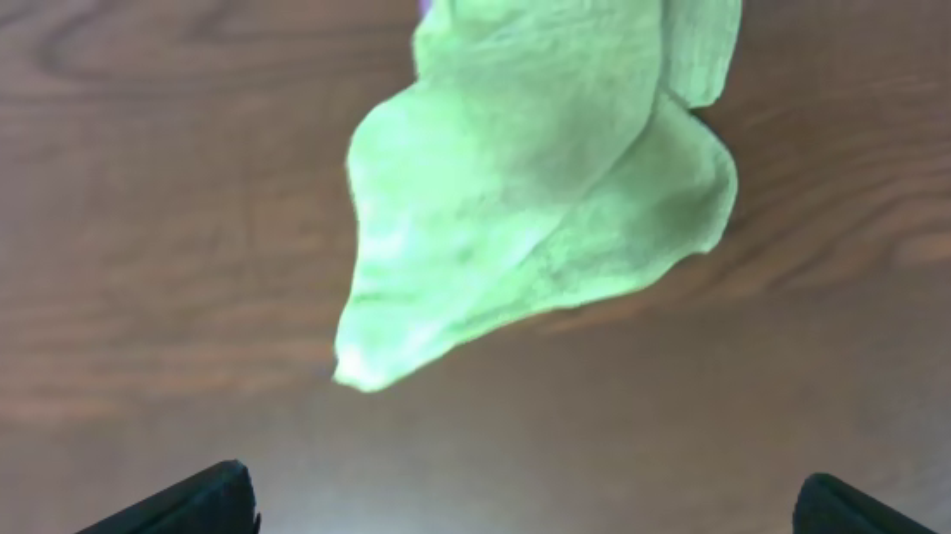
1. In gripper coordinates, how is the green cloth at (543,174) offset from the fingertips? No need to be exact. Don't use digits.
Twelve millimetres right / six millimetres up / two hundred sixty millimetres forward
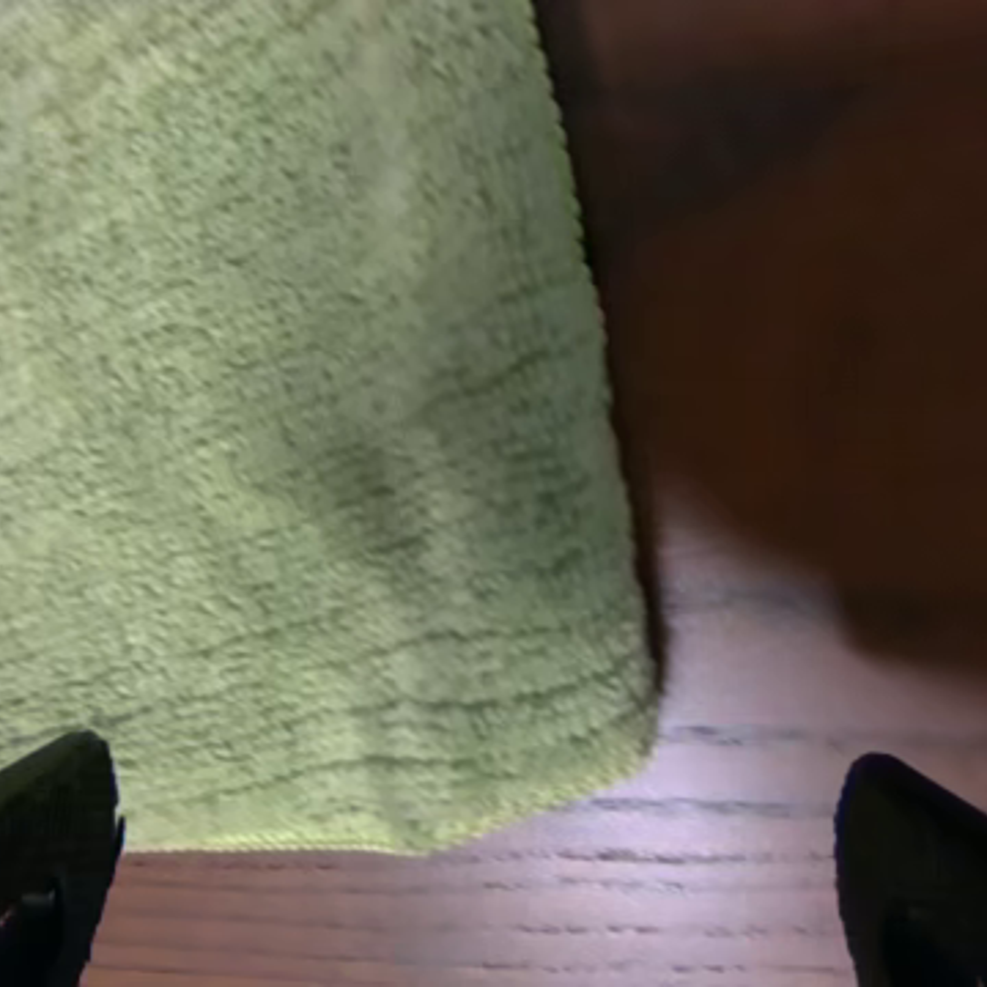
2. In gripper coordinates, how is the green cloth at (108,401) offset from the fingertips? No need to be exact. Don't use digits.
Fifty-six millimetres left / twenty-seven millimetres up / fifty-six millimetres forward
